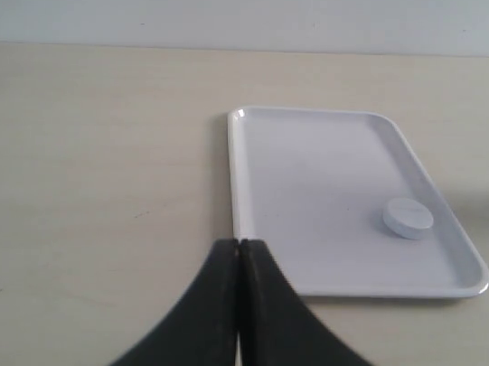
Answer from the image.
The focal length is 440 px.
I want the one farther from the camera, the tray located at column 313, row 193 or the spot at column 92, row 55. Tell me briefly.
My answer is the spot at column 92, row 55.

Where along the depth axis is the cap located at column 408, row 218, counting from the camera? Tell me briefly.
37.4 centimeters.

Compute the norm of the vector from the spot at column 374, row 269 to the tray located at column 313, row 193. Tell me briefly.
Roughly 9.0 centimeters in a straight line.

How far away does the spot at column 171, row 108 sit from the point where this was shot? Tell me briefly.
It's about 49.8 centimeters away.

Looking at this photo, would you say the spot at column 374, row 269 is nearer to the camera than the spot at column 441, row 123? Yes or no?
yes

